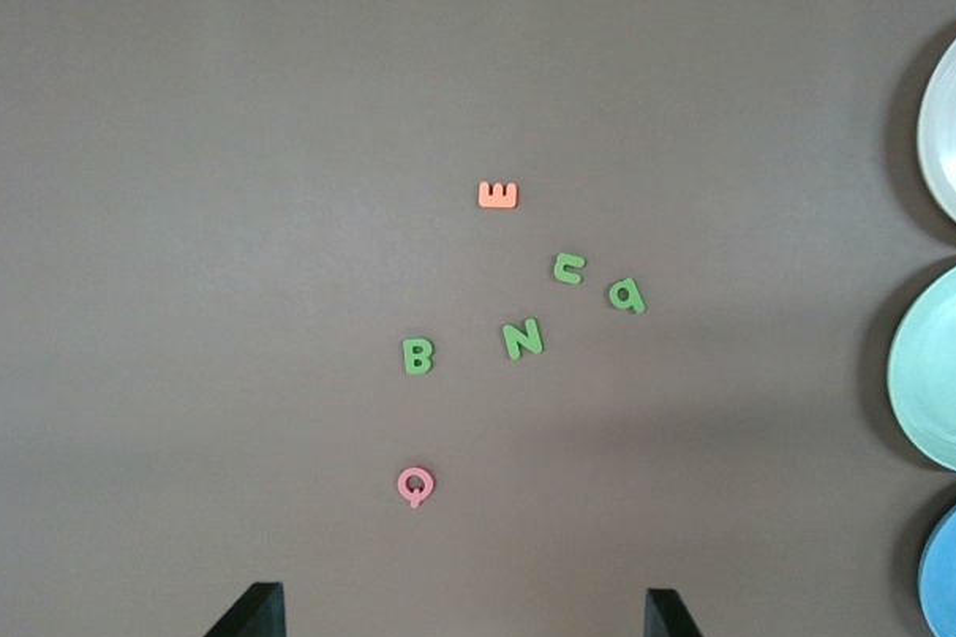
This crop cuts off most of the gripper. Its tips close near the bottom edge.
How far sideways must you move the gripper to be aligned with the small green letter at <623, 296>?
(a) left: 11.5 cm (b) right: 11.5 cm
(b)

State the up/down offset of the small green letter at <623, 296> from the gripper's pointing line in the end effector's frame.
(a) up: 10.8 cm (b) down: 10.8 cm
(a)

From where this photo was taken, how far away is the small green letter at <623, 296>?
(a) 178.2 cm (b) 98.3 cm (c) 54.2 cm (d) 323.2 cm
(c)

